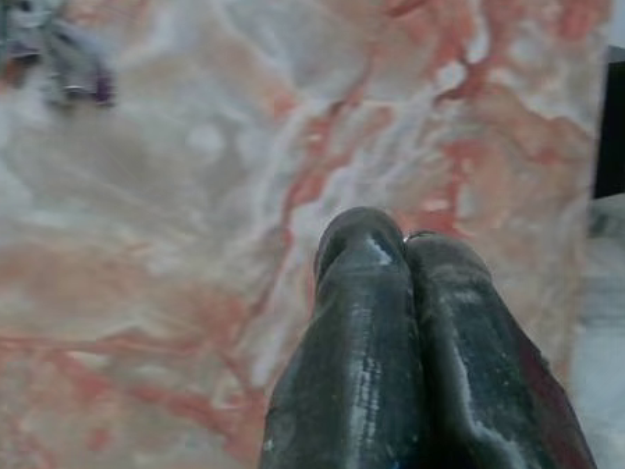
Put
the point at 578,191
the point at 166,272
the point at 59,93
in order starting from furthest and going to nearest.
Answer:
1. the point at 578,191
2. the point at 166,272
3. the point at 59,93

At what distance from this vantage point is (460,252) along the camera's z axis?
82 mm

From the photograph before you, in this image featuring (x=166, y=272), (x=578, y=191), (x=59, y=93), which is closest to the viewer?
(x=59, y=93)

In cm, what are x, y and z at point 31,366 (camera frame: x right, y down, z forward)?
(-20.8, 9.9, 43.5)

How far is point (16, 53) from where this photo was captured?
0.345 metres

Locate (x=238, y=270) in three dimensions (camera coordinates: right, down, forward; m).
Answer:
(-0.058, 0.029, 0.456)

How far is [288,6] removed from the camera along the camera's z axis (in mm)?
382

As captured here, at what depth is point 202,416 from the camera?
0.507m

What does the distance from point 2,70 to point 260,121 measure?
0.519ft

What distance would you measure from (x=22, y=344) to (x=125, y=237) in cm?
10.9

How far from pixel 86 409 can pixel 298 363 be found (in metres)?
0.458

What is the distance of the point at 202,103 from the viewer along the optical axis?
1.283 feet

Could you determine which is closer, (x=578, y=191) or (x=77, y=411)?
(x=77, y=411)

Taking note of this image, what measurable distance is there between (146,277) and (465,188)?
0.279 meters

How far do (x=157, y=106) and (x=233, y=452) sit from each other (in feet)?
1.088

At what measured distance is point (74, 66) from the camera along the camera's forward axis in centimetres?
35.7

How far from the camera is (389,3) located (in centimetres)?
40.3

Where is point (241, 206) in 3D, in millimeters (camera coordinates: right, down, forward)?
(-53, -21, 434)

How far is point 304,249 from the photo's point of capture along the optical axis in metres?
0.467

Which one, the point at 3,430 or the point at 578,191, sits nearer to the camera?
the point at 3,430

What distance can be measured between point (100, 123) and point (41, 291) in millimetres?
130

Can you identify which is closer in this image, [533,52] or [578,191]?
[533,52]

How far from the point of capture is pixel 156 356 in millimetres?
466
